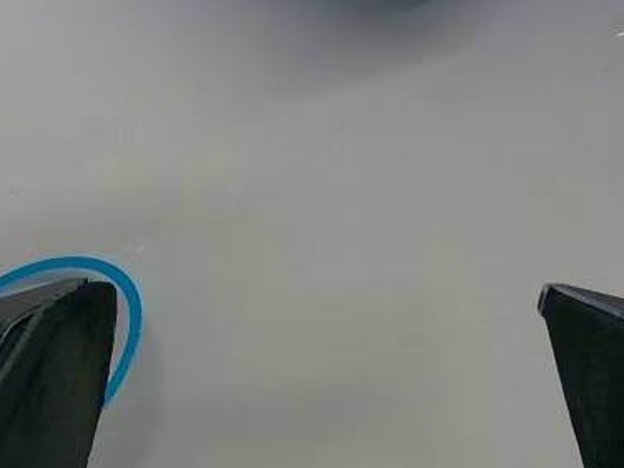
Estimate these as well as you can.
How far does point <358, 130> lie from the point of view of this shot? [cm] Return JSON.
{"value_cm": 21.6}
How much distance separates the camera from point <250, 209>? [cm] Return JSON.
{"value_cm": 20.4}
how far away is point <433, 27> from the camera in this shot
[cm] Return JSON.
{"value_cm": 23.5}
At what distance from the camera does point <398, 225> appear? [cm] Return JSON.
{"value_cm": 19.4}
